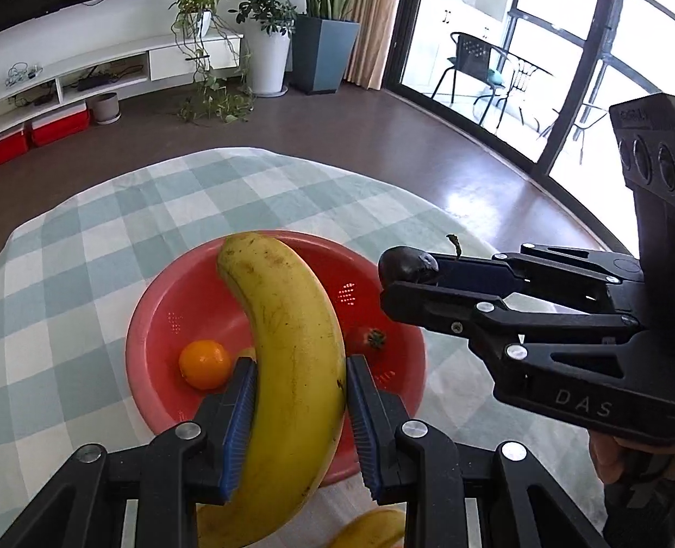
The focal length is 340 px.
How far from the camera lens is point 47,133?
115.7 centimetres

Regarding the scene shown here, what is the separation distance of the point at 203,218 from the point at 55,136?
171.5 centimetres

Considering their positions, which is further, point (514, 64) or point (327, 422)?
point (514, 64)

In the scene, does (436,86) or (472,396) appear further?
(436,86)

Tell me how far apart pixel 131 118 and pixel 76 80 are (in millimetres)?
432

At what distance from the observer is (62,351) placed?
0.212 metres

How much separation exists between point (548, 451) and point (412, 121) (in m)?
2.140

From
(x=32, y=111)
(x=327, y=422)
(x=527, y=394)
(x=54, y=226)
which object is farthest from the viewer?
(x=32, y=111)

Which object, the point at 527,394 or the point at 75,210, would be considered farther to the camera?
the point at 75,210

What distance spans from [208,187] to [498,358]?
38.9 cm

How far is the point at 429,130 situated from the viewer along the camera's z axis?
198.2cm

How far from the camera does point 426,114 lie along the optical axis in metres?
2.203

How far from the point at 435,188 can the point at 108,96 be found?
70.58 inches

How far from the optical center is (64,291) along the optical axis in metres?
0.250

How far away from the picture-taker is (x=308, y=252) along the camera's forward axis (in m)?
0.274

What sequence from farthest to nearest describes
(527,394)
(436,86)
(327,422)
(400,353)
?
(436,86) > (400,353) > (327,422) > (527,394)

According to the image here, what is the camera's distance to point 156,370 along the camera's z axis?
0.189 m

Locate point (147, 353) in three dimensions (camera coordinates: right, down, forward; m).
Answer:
(-0.121, 0.051, 0.187)

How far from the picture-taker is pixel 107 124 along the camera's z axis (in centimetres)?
138.1

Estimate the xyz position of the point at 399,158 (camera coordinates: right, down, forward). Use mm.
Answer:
(319, -580, 1608)

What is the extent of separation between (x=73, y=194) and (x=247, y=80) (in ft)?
4.068

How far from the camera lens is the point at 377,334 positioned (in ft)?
0.787

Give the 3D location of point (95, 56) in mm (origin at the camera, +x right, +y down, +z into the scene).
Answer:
(-1181, -1133, 1103)
